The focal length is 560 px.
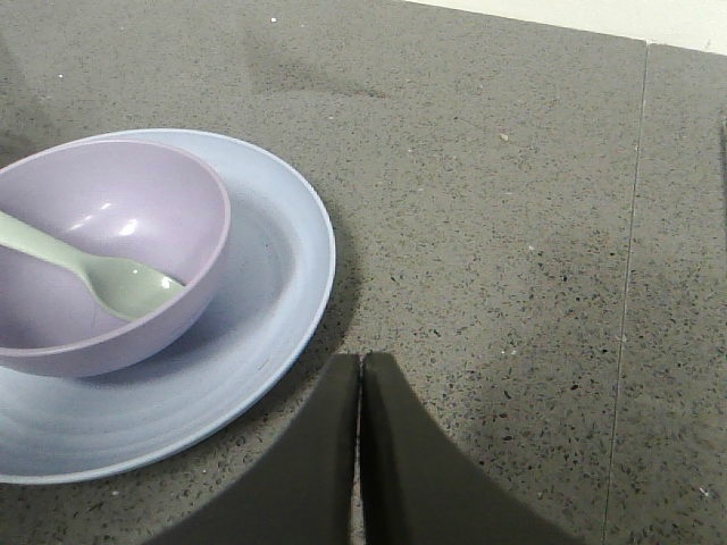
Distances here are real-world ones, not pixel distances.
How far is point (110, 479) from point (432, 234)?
0.199 meters

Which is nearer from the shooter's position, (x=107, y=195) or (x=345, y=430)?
(x=345, y=430)

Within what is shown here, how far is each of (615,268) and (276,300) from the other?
0.182m

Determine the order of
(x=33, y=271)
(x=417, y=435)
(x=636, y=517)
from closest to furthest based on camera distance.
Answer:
1. (x=417, y=435)
2. (x=636, y=517)
3. (x=33, y=271)

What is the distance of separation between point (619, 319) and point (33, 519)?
271 mm

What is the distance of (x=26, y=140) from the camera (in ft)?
1.255

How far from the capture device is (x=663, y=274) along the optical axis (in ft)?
1.020

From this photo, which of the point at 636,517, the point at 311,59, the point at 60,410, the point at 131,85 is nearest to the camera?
the point at 636,517

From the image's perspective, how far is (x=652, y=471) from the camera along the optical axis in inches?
9.21

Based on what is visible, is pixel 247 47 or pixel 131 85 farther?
pixel 247 47

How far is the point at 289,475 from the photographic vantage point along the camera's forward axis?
0.074 metres

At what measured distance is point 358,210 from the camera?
0.341 metres

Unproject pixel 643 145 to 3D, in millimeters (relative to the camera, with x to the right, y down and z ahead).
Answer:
(189, -73, 395)

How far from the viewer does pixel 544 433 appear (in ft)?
0.801

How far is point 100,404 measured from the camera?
24.4 centimetres

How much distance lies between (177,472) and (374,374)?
0.159 m

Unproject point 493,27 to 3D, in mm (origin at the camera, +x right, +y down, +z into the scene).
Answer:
(114, -202, 518)

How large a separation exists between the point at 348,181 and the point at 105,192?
14.0 cm

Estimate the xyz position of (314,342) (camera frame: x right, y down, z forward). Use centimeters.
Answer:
(-2.5, 4.3, 27.4)

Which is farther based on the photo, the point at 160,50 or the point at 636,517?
the point at 160,50

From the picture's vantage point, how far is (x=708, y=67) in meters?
0.476

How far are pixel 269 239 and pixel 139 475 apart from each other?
0.131m

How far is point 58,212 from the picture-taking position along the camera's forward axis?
0.294 m
